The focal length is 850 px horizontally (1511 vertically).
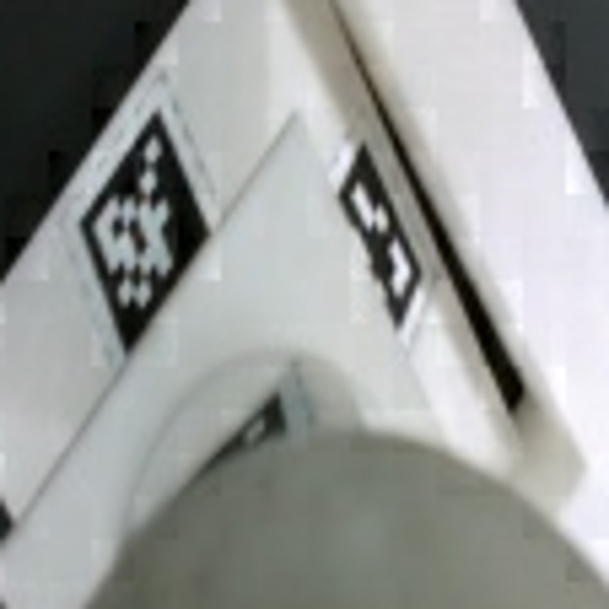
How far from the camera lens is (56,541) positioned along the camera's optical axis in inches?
4.73

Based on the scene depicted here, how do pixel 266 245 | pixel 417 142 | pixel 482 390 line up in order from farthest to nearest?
pixel 482 390 > pixel 417 142 > pixel 266 245

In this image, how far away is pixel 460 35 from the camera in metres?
0.154

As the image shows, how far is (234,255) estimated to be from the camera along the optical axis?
4.67 inches

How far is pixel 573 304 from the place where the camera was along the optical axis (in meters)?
0.165

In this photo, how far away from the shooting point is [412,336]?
17.4 cm

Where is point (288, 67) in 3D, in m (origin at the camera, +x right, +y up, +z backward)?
(-0.003, 0.025, -0.162)

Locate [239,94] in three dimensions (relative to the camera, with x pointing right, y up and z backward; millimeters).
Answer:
(-12, 22, -161)

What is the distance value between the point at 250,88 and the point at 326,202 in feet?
0.149

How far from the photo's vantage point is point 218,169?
0.159 m

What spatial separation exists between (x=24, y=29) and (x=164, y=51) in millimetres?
30

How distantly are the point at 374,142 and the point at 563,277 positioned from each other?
0.039 metres

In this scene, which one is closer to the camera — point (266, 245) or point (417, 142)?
point (266, 245)

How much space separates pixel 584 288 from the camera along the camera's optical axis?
0.541ft

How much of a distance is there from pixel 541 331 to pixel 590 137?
0.041 metres

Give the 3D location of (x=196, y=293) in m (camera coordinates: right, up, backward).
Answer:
(-0.015, 0.001, -0.119)

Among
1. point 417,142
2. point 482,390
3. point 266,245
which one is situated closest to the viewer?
point 266,245

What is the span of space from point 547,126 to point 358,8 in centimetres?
3.8

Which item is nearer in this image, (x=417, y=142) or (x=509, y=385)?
(x=417, y=142)

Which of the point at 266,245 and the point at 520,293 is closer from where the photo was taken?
the point at 266,245

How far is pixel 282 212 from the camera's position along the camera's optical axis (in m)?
0.119

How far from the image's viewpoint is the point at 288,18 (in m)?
0.163
